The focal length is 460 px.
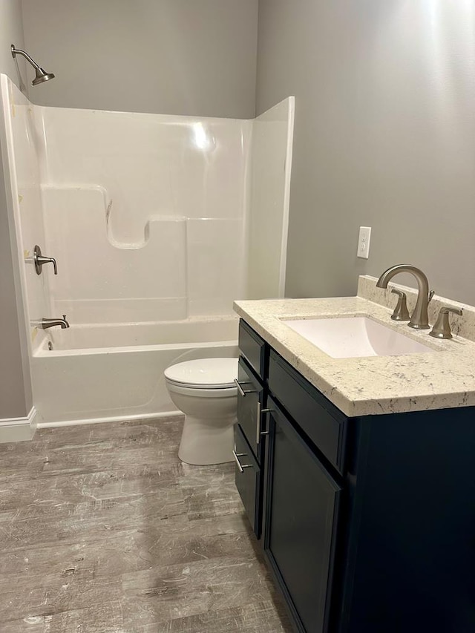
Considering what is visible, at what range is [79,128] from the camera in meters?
2.93

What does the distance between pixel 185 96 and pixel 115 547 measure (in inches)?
106

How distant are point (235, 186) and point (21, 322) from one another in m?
1.73

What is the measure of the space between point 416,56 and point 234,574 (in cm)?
180

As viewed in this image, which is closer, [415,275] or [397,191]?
[415,275]

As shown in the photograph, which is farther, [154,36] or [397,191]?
[154,36]

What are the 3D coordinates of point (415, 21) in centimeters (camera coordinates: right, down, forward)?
(56, -93, 145)

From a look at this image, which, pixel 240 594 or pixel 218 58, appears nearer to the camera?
pixel 240 594

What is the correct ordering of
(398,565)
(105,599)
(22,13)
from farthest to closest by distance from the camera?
(22,13) > (105,599) > (398,565)

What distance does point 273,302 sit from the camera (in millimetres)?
1687

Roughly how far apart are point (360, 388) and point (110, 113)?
2.72 m

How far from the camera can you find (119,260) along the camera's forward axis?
311 centimetres

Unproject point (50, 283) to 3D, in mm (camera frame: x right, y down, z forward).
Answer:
(-1230, -214, 3029)

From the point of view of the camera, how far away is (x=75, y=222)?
2990 mm

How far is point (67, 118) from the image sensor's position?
9.52 feet

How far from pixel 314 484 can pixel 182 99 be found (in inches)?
109

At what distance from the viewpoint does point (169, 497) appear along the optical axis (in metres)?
1.98

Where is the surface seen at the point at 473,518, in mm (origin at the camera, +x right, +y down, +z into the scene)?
(509, 436, 998)

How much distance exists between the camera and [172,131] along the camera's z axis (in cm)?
310

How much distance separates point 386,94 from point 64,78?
83.5 inches

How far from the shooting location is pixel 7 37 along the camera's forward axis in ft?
7.65

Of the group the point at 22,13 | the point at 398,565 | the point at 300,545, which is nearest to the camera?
the point at 398,565

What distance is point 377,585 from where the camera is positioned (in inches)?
37.7
